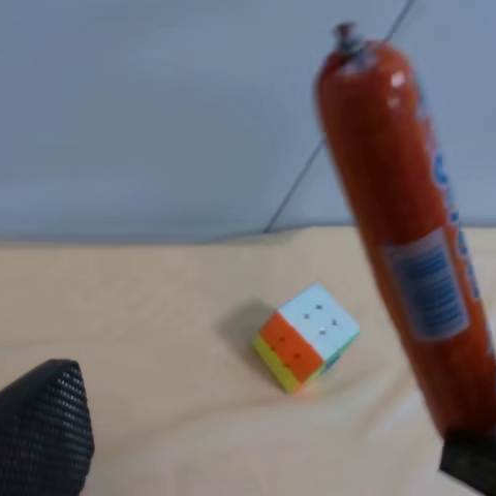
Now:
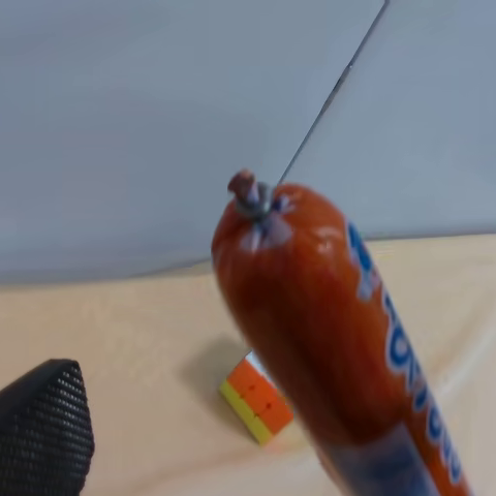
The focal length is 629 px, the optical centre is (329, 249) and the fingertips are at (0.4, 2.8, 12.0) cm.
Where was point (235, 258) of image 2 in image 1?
[335, 87]
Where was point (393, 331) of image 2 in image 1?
[436, 156]
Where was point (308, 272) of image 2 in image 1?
[385, 89]
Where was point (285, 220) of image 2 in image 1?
[372, 55]
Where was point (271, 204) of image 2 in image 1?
[362, 46]
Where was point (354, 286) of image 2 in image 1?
[414, 107]
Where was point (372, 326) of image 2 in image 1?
[424, 141]
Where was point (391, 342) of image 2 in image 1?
[435, 163]
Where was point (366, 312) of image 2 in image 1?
[420, 129]
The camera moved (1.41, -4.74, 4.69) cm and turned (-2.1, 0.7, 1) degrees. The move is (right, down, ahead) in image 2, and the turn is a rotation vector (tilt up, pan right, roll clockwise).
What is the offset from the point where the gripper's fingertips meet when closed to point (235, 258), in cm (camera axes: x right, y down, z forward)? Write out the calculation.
Same point in image 1: (335, 87)
Lens distortion: small
Corrected for the turn = (335, 87) rotated by (2.1, -0.7, -1) degrees = (324, 62)
Shift in y = 62 - 258 = -196 px
Pixels from centre = 62 - 249 = -187 px
Depth = (focal length * move down - pixels from centre * move ahead) / shift = (629 * (-4.74) - (-187) * 4.69) / (-196) = (-2981.46 - (-877.03)) / (-196) = -2104.43 / (-196) = 10.7 cm
Right of the camera = (x - centre x) * depth / focal length = (235 - 329) * 10.7 / 629 = -1.6 cm
Down from the camera = (y - centre y) * depth / focal length = (258 - 249) * 10.7 / 629 = 0.2 cm
Offset = (right, down, depth) - fingertips = (-1.6, 0.2, 10.7) - (0.4, 2.8, 12.0) = (-2.0, -2.6, -1.3) cm
Between the fingers? no
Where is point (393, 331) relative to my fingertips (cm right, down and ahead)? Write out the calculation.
Same point in image 1: (436, 156)
Lens distortion: small
Corrected for the turn = (436, 156) rotated by (2.1, -0.7, -1) degrees = (427, 131)
Shift in y = 131 - 331 = -200 px
Pixels from centre = 131 - 249 = -118 px
Depth = (focal length * move down - pixels from centre * move ahead) / shift = (629 * (-4.74) - (-118) * 4.69) / (-200) = (-2981.46 - (-553.42)) / (-200) = -2428.04 / (-200) = 12.1 cm
Right of the camera = (x - centre x) * depth / focal length = (393 - 329) * 12.1 / 629 = 1.2 cm
Down from the camera = (y - centre y) * depth / focal length = (331 - 249) * 12.1 / 629 = 1.6 cm
Offset = (right, down, depth) - fingertips = (1.2, 1.6, 12.1) - (0.4, 2.8, 12.0) = (0.8, -1.2, 0.1) cm
Between the fingers? maybe
